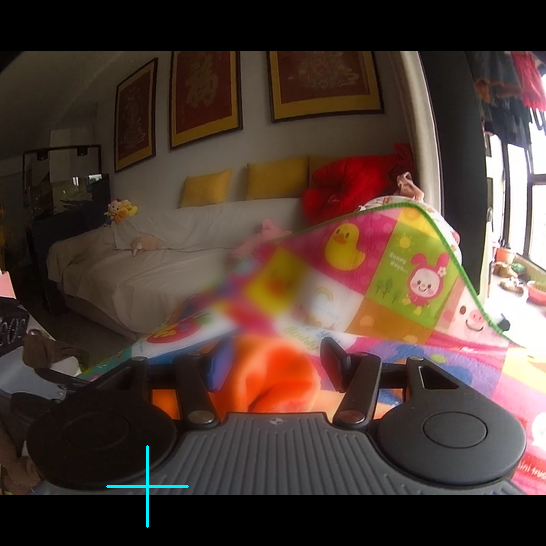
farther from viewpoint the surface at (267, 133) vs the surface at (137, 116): The surface at (137, 116)
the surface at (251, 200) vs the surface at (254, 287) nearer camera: The surface at (254, 287)
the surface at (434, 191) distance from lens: 79 centimetres
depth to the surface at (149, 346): 41 centimetres
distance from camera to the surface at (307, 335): 40 centimetres
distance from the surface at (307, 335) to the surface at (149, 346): 28 centimetres
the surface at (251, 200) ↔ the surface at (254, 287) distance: 77 centimetres
